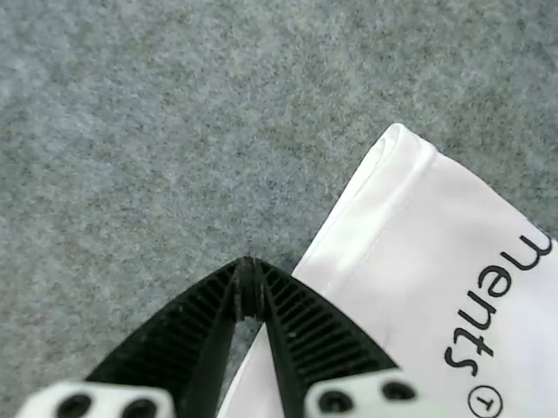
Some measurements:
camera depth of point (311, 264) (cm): 14
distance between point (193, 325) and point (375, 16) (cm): 13
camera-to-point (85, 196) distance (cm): 14
